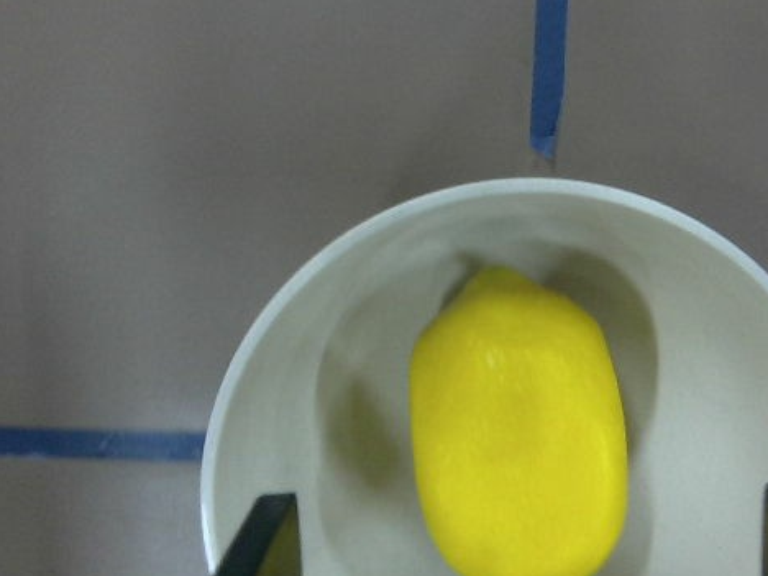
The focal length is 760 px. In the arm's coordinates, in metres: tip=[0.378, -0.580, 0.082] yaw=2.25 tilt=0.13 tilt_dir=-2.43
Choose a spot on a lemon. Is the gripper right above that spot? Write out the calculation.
Lemon: at (519, 435)
Where the gripper would land: (518, 469)
Error right in the image ≈ 0.000 m
Error up in the image ≈ 0.008 m
Image right, in the arm's axes = (cos(yaw), sin(yaw)) = (cos(2.25), sin(2.25)) = (-0.628, 0.778)
Image up, in the arm's axes = (-sin(yaw), cos(yaw)) = (-0.778, -0.628)
Move = error right × image right + error up × image up = 0.000 × (-0.628, 0.778) + 0.008 × (-0.778, -0.628) = (-0.006, -0.005) m
Goal = tip + move = (0.378, -0.580) + (-0.006, -0.005) = (0.372, -0.585) m
Length of the move = √((-0.006)² + (-0.005)²) = 0.008 m
Lined up (within 0.02 m)? 0.008 < 0.02, so yes
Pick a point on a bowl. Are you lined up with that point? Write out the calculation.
Bowl: at (734, 404)
Where the gripper would land: (518, 469)
Error right in the image ≈ 0.059 m
Error up in the image ≈ 0.010 m
Image right, in the arm's axes = (cos(yaw), sin(yaw)) = (cos(2.25), sin(2.25)) = (-0.628, 0.778)
Image up, in the arm's axes = (-sin(yaw), cos(yaw)) = (-0.778, -0.628)
Move = error right × image right + error up × image up = 0.059 × (-0.628, 0.778) + 0.010 × (-0.778, -0.628) = (-0.045, 0.040) m
Goal = tip + move = (0.378, -0.580) + (-0.045, 0.040) = (0.333, -0.540) m
Length of the move = √((-0.045)² + 0.040²) = 0.060 m
Lined up (within 0.02 m)? 0.060 ≥ 0.02, so no
